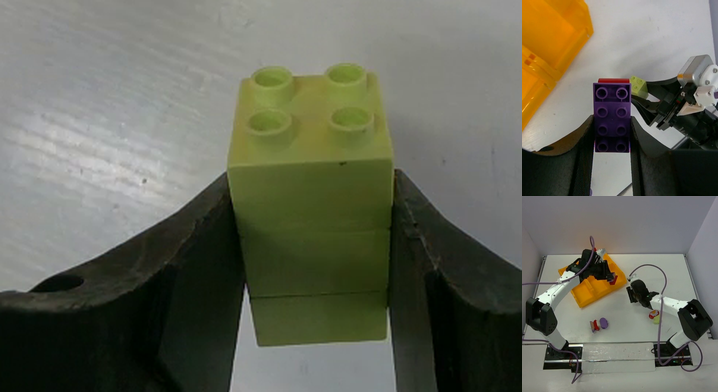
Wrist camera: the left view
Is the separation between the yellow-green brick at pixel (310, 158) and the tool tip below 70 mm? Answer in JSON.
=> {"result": true}
